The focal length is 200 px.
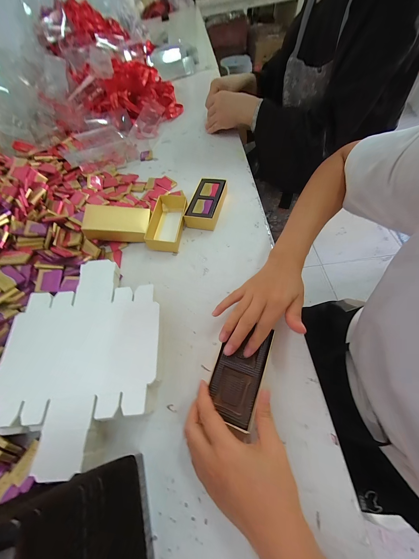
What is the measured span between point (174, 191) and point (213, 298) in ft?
0.907

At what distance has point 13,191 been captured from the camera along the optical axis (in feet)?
1.293

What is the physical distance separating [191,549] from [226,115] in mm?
751

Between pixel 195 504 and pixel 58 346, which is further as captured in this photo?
pixel 58 346

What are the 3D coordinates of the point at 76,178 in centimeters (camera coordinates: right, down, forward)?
(-32.3, -24.6, 49.6)

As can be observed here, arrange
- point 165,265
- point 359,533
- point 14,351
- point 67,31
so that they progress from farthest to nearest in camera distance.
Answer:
point 67,31
point 165,265
point 14,351
point 359,533

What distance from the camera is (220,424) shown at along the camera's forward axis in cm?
19.5

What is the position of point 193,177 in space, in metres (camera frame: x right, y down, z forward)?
(-0.039, -0.249, 0.497)

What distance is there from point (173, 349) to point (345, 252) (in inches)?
48.17

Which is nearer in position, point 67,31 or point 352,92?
point 352,92

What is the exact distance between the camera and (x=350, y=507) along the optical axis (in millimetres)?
195

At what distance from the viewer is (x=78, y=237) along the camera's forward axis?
1.283ft

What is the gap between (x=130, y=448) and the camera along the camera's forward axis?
0.235 metres

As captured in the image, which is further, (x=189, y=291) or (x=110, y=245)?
(x=110, y=245)

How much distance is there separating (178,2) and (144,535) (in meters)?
2.699

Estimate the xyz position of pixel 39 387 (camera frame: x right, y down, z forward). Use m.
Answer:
(-0.199, 0.125, 0.238)

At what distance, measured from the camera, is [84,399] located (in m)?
0.231

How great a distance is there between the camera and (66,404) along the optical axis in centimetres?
23.0

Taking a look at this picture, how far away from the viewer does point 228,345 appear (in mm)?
242

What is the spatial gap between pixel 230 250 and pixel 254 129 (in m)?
0.346

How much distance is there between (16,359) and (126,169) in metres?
0.476

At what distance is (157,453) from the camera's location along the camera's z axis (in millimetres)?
232

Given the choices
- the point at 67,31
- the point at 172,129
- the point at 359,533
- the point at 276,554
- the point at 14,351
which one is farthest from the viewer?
the point at 67,31
